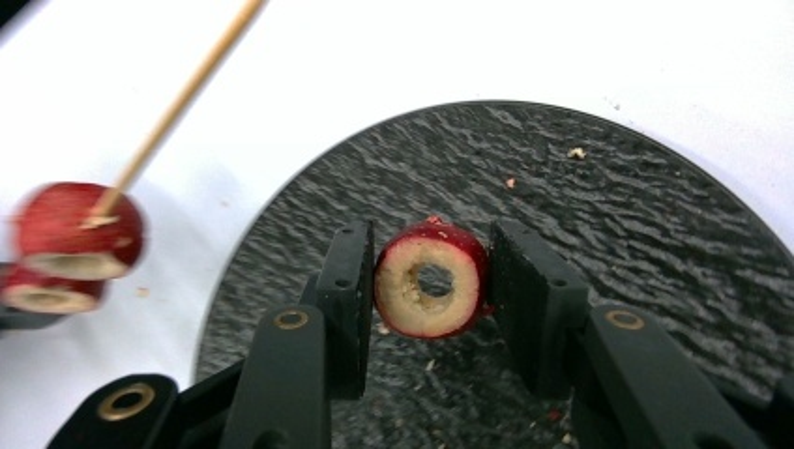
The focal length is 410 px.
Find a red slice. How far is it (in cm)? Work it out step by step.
Location: (431, 244)
Edge pixels: (430, 217), (430, 337)
Apparent span = 337 − 217 = 120 px
Real span ≈ 2.5 cm
Distance from the camera = focal length × real span ÷ apparent span = 410 × 2.5 ÷ 120 = 8.5 cm
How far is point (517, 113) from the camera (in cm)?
15.3
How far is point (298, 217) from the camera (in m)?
0.171
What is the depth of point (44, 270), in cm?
11.2
